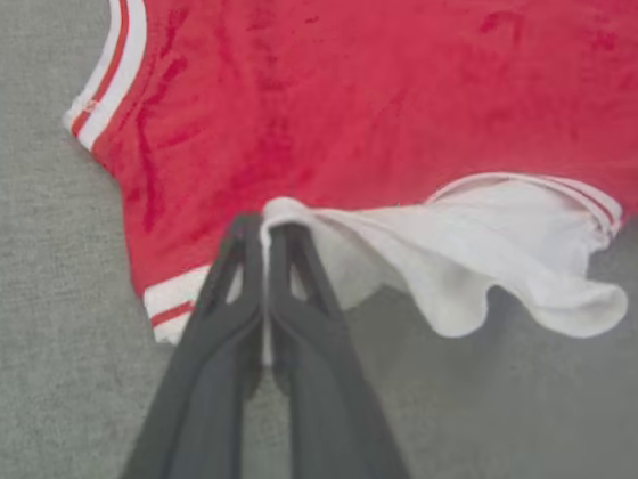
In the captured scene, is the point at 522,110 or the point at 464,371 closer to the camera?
the point at 464,371

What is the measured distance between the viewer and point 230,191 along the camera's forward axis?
203mm

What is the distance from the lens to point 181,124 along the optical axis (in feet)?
0.713

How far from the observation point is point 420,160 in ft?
0.759

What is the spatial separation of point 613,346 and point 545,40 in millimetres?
160

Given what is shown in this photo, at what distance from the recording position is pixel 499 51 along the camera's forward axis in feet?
0.904

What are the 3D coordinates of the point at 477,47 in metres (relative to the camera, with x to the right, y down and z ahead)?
(0.079, -0.095, 0.275)

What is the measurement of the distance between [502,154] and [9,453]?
212mm

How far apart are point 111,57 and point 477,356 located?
189 millimetres

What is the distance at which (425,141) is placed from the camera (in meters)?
0.236

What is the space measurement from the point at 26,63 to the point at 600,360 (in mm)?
256

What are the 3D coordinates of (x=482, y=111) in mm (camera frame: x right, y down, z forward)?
(74, -58, 253)

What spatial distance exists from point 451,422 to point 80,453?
0.117 meters

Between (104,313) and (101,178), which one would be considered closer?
(104,313)

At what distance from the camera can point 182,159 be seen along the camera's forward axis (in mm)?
209

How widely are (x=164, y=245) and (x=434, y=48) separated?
0.545 ft

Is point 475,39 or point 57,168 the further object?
point 475,39

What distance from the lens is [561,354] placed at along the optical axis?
212 millimetres

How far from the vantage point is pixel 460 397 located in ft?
0.647

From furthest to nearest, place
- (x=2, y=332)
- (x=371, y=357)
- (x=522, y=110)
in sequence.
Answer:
1. (x=522, y=110)
2. (x=371, y=357)
3. (x=2, y=332)

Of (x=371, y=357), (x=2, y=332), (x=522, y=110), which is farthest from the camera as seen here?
(x=522, y=110)

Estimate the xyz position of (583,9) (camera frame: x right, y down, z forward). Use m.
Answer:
(0.150, -0.130, 0.312)

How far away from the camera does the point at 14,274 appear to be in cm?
18.1
